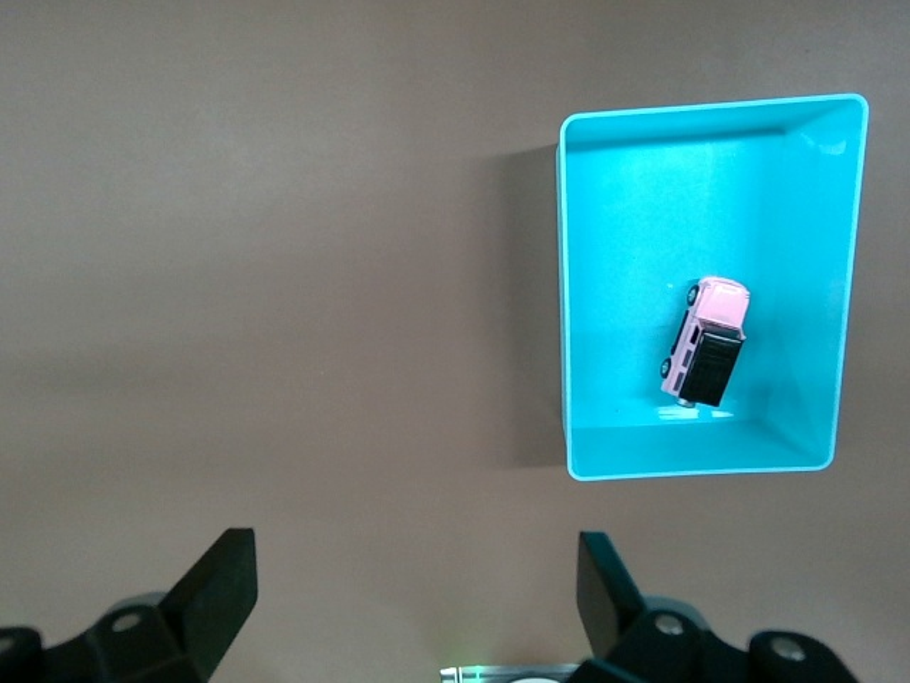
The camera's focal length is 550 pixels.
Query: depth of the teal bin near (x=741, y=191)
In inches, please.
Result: Roughly 19.4 in.
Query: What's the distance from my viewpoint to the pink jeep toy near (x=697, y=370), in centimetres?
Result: About 49.6 cm from the camera.
